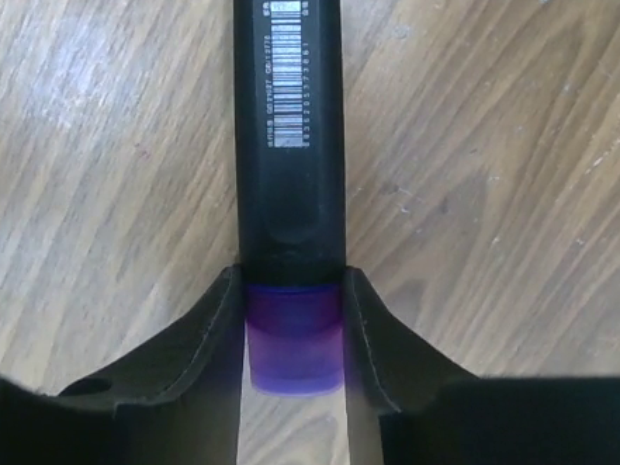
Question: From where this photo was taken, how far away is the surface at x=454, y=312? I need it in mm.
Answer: 164

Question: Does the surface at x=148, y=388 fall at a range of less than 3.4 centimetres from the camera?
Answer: No

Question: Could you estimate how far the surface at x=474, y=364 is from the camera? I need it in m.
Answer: 0.170

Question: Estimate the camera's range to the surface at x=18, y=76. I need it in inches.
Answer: 5.2

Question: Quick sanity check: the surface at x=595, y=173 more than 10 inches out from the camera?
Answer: No

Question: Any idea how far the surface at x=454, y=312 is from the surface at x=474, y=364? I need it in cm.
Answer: 2.0

